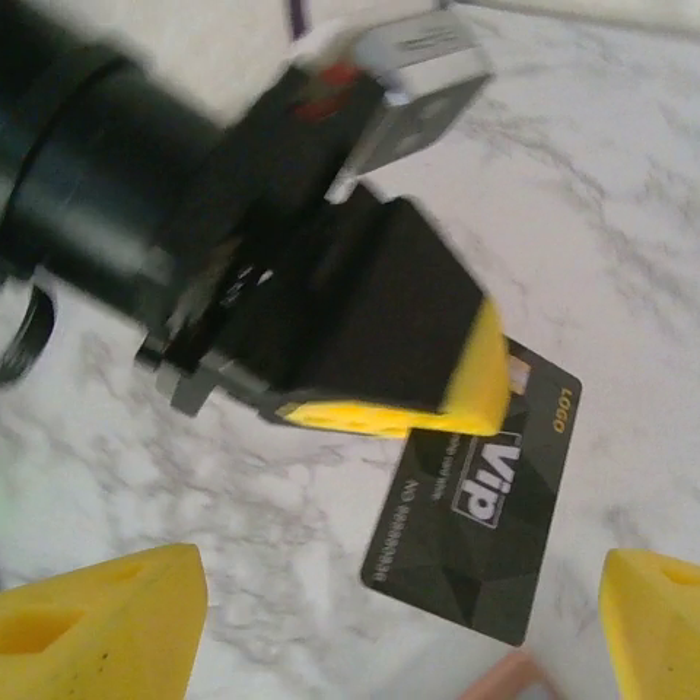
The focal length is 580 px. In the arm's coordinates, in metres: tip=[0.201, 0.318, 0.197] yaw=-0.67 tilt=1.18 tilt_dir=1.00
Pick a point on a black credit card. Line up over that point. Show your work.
Black credit card: at (480, 498)
Going straight down, the gripper lands: below the image
Error right in the image ≈ 0.009 m
Error up in the image ≈ 0.044 m
Image right, in the arm's axes = (cos(yaw), sin(yaw)) = (cos(-0.67), sin(-0.67)) = (0.784, -0.621)
Image up, in the arm's axes = (-sin(yaw), cos(yaw)) = (0.621, 0.784)
Move = error right · image right + error up · image up = 0.009 · (0.784, -0.621) + 0.044 · (0.621, 0.784) = (0.034, 0.029) m
Target = tip + move = (0.201, 0.318) + (0.034, 0.029) = (0.235, 0.347) m
Distance to move = √(0.034² + 0.029²) = 0.045 m
Lined up already (within 0.02 m)? 0.045 ≥ 0.02, so no
